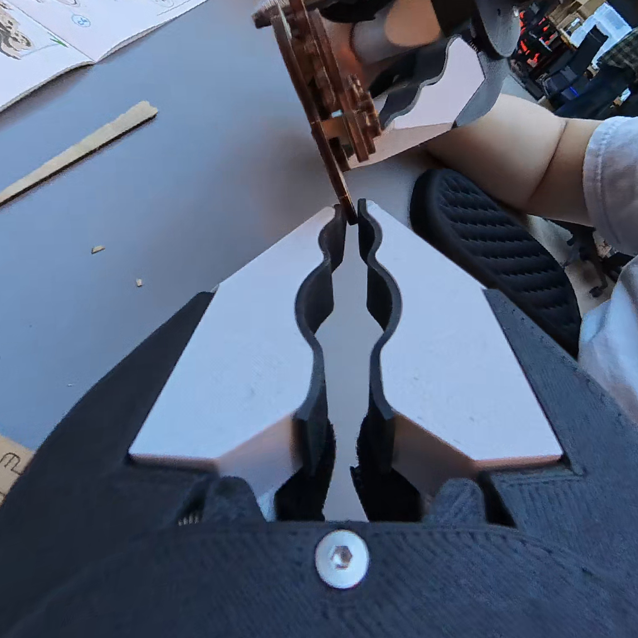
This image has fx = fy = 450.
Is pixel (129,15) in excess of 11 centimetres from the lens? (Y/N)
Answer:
Y
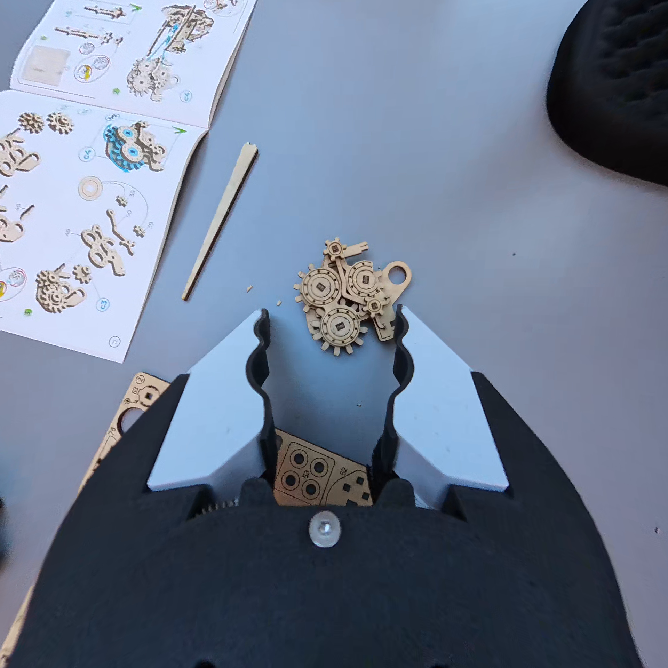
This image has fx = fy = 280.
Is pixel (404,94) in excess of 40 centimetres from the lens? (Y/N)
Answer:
N
